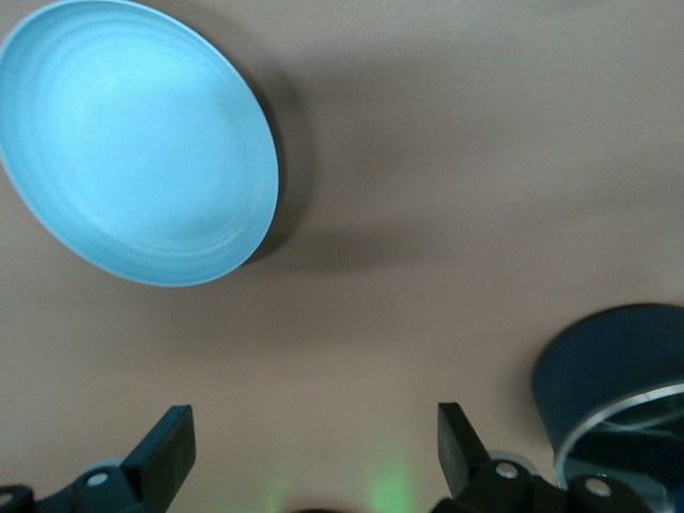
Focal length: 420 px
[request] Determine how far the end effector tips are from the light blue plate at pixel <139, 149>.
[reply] approximately 241 millimetres
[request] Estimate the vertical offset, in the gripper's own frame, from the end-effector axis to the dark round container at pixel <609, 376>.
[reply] 38 millimetres down
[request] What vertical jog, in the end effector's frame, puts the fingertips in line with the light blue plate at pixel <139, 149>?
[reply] 123 millimetres up
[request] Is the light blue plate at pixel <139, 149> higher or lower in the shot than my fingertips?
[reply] higher
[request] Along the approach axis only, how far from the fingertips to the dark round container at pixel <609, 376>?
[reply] approximately 120 millimetres
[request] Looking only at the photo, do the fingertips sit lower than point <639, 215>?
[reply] yes
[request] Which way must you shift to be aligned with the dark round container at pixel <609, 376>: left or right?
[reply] right
